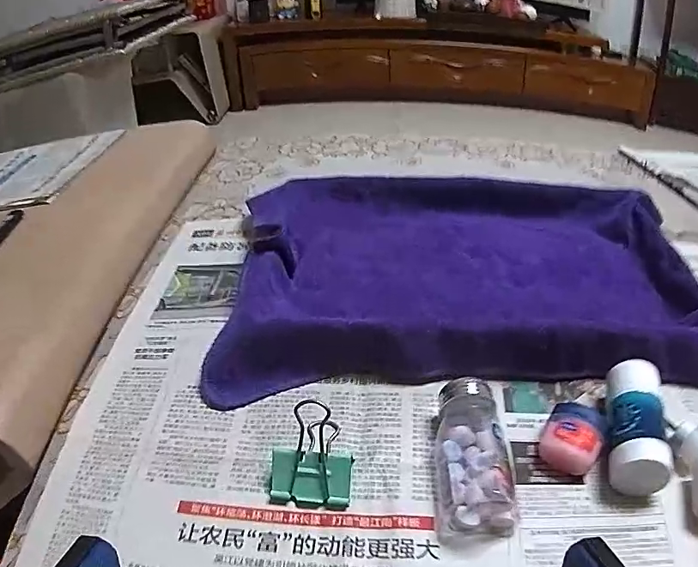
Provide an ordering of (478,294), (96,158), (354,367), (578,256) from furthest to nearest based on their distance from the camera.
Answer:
(96,158) → (578,256) → (478,294) → (354,367)

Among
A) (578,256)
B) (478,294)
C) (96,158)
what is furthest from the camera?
(96,158)

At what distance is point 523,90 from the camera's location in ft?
6.705

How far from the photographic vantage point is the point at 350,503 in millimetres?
249

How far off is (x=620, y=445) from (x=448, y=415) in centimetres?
9.5

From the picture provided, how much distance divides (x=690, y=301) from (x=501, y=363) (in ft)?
0.578

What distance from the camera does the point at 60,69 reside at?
1.169 metres

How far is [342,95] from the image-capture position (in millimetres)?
2137

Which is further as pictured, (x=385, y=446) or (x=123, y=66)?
(x=123, y=66)

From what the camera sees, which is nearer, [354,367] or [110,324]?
[354,367]

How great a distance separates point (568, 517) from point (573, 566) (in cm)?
16.8

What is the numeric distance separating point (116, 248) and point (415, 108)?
6.117 ft

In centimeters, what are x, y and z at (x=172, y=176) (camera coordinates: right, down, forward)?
(-18.1, -11.7, 52.6)

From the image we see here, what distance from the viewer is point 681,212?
0.518 metres

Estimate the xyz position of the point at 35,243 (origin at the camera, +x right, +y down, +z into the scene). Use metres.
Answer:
(-0.270, -0.047, 0.404)

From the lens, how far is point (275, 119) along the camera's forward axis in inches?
80.08

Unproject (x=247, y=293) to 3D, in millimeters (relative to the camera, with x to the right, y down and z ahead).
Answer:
(-66, 6, 341)

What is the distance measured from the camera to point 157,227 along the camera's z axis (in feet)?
1.564

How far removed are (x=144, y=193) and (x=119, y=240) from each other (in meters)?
0.078

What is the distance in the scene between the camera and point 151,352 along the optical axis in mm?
348

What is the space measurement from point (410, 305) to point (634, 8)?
8.536ft

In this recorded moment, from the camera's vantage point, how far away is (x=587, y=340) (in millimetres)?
300
